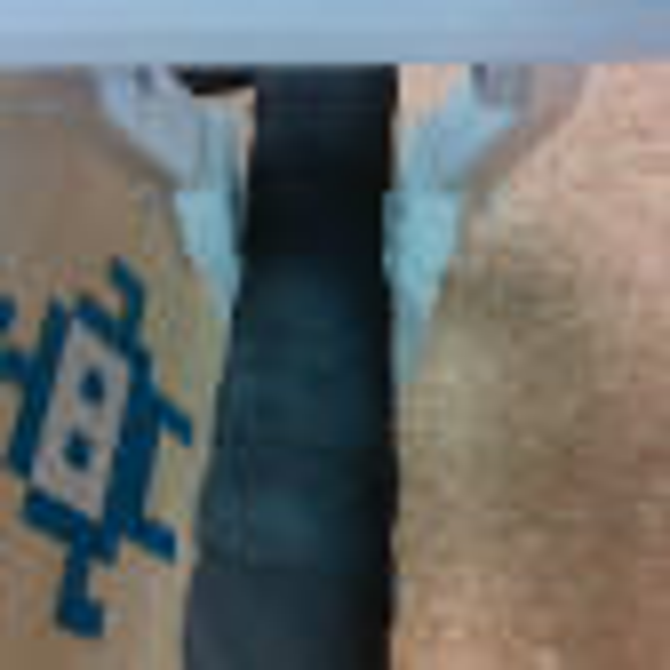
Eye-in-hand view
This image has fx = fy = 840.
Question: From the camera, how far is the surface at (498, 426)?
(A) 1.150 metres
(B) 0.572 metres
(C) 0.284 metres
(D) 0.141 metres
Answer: (C) 0.284 metres

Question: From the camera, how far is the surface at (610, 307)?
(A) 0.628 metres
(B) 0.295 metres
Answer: (B) 0.295 metres

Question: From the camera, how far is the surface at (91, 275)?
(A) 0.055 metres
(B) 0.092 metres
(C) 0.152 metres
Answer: (C) 0.152 metres

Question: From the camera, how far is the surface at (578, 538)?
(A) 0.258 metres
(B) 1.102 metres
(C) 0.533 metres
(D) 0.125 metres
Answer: (A) 0.258 metres

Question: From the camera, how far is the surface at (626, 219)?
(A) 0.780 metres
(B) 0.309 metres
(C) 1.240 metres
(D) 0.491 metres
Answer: (B) 0.309 metres

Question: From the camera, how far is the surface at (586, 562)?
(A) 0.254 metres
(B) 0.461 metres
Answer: (A) 0.254 metres

